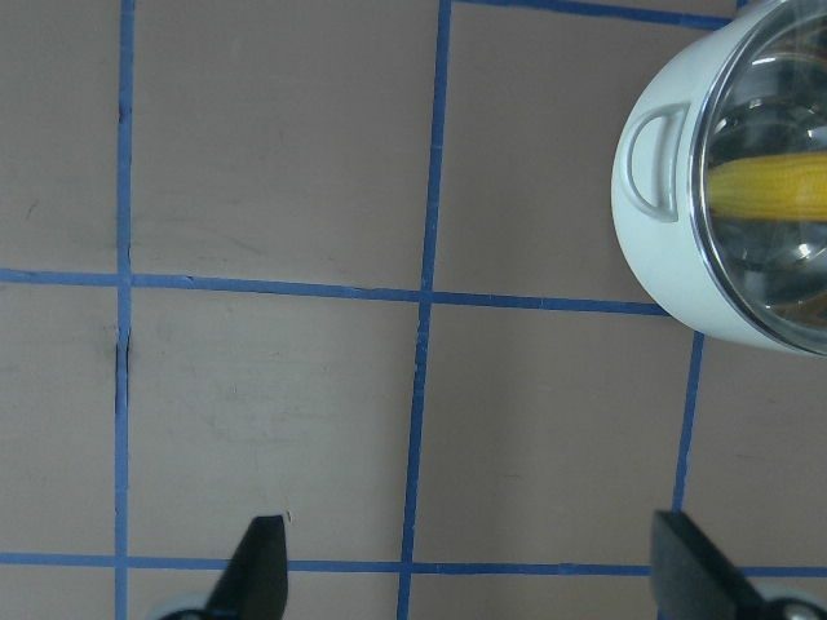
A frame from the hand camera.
Input: Looking at this frame, should the TCP go left to align with the corn?
Output: nope
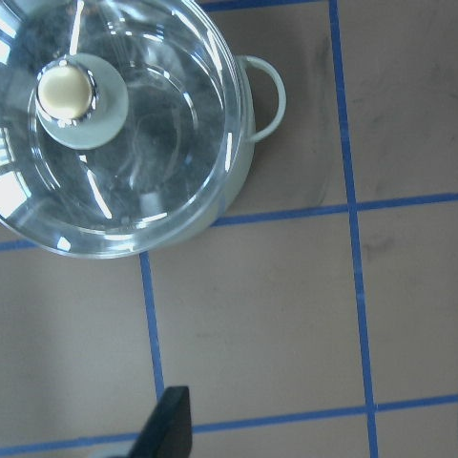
Input: Looking at this frame, should the TCP go left to align with the lid?
Output: yep
